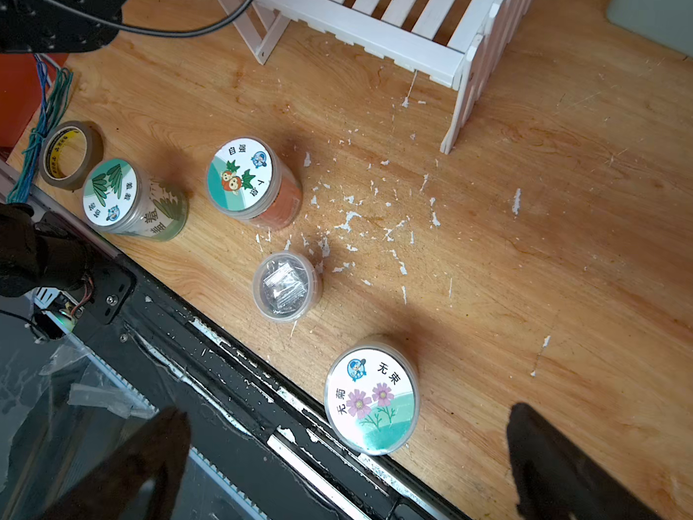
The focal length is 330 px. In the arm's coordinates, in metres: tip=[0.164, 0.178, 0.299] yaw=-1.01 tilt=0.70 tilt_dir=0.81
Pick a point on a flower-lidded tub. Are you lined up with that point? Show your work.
Flower-lidded tub: at (371, 399)
Spot straight below the gripper: (394, 348)
Gap right in the image ≈ -0.020 m
Gap up in the image ≈ -0.038 m
Image right, in the arm's axes = (cos(yaw), sin(yaw)) = (cos(-1.01), sin(-1.01)) = (0.532, -0.847)
Image up, in the arm's axes = (-sin(yaw), cos(yaw)) = (0.847, 0.532)
Move = gap right × image right + gap up × image up = -0.020 × (0.532, -0.847) + (-0.038) × (0.847, 0.532) = (-0.043, -0.003) m
New position = tip + move = (0.164, 0.178) + (-0.043, -0.003) = (0.121, 0.175) m
Distance to move = √((-0.043)² + (-0.003)²) = 0.043 m
Lined up (within 0.02 m)? 0.043 ≥ 0.02, so no
